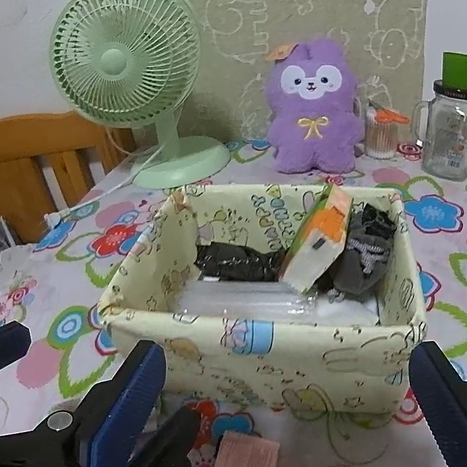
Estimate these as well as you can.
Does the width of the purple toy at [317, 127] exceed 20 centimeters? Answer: Nope.
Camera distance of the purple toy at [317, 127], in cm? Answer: Around 49.7 centimeters.
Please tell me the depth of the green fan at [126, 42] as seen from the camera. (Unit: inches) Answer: The green fan at [126, 42] sits about 14.1 inches away.
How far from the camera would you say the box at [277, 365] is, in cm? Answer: Depth: 20.1 centimeters.
